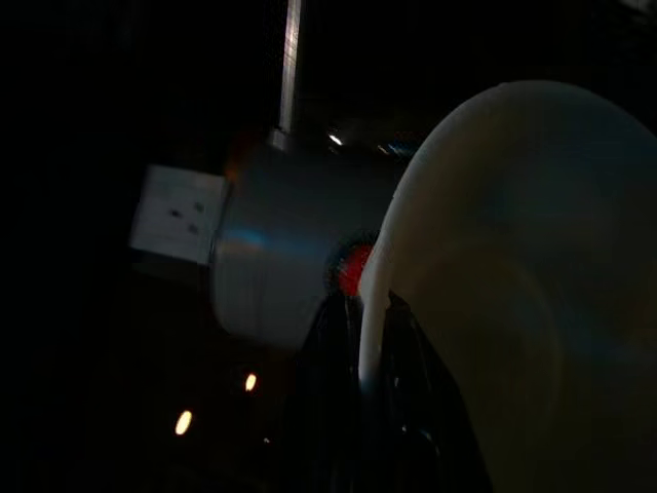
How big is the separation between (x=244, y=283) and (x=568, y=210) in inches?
5.72

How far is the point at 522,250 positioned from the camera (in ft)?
0.469

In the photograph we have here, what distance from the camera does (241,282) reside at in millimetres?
210

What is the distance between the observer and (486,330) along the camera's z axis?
5.48 inches

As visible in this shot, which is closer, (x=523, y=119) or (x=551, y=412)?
(x=523, y=119)

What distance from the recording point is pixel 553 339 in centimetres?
14.9

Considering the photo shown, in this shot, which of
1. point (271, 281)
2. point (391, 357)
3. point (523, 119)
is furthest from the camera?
point (271, 281)

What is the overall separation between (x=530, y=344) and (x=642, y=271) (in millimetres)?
46

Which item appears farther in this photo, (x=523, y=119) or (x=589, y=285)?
(x=589, y=285)

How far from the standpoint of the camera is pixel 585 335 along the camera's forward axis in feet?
0.493

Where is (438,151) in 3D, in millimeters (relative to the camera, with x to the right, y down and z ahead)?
(22, -18, 85)

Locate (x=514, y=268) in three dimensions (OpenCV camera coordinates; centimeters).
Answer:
(6.3, 0.9, 14.4)

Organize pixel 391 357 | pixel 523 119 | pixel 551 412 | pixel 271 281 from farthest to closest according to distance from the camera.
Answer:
pixel 271 281 > pixel 551 412 > pixel 523 119 > pixel 391 357

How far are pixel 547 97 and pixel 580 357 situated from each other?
0.099 m

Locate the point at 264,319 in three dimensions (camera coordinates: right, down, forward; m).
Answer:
(-0.034, 0.040, 0.210)

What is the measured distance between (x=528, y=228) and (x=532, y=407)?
2.44 inches

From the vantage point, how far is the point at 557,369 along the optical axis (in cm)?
14.9

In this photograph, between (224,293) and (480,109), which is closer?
(480,109)

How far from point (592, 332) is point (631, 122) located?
0.075 m

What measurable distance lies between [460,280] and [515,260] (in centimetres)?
2.5

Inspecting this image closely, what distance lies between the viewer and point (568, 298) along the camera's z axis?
0.491ft

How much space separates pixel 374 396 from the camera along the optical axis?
7.3 cm

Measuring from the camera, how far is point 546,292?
14.9 centimetres
